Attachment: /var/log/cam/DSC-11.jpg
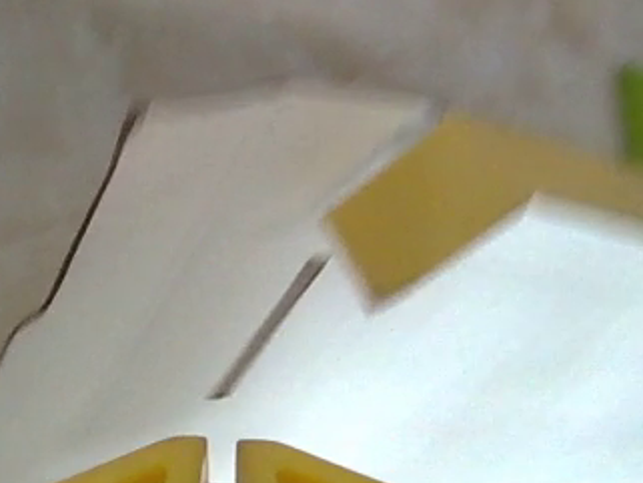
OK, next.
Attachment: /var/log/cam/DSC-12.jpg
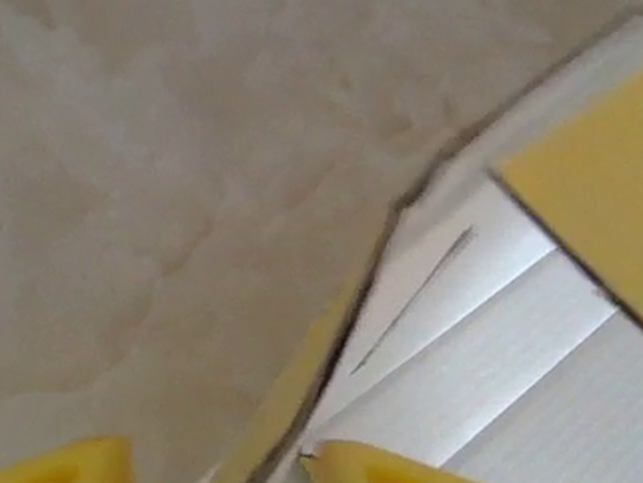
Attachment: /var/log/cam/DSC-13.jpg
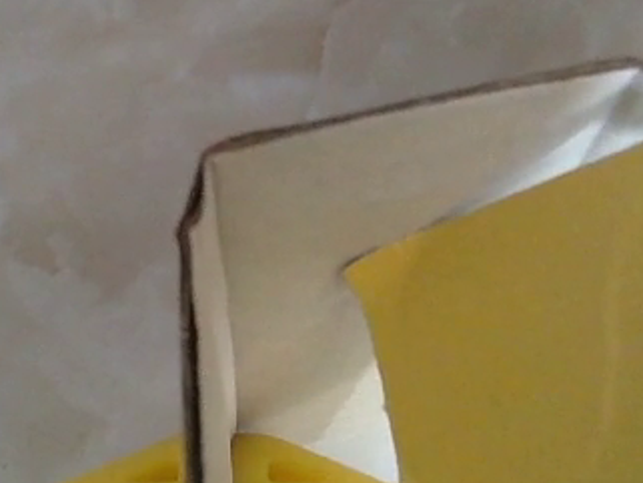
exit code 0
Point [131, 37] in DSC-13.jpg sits 9.4 inches from the camera.
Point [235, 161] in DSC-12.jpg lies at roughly 7.7 inches from the camera.
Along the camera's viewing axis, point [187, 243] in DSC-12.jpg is 7.3 inches out.
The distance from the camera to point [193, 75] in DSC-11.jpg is 10.6 inches.
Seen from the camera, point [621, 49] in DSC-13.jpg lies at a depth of 9.4 inches.
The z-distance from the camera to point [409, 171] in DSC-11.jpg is 5.5 inches.
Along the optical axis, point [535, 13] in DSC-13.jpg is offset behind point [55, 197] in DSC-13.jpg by 1.3 inches.
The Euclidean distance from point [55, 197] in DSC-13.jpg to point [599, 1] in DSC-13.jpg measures 6.8 inches.
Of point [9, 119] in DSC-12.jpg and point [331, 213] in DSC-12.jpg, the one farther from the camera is point [331, 213] in DSC-12.jpg.
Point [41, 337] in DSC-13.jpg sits 7.6 inches from the camera.
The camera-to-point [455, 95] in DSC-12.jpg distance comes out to 9.3 inches.
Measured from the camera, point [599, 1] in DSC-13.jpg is 9.7 inches away.
